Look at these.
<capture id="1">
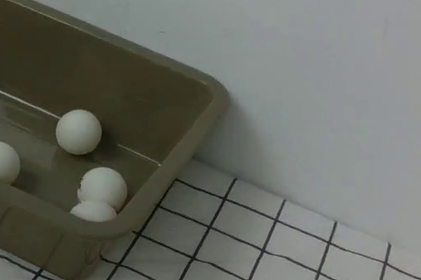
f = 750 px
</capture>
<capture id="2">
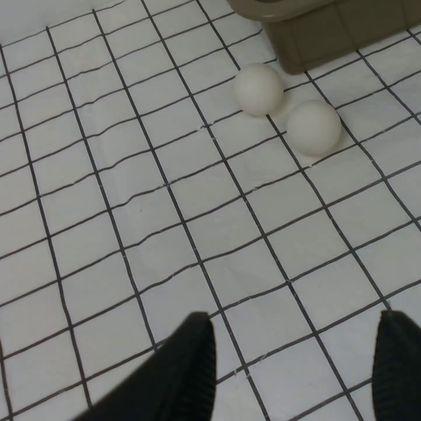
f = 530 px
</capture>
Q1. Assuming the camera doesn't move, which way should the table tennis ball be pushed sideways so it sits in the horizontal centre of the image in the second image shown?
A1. Left.

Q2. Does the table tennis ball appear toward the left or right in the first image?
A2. Left.

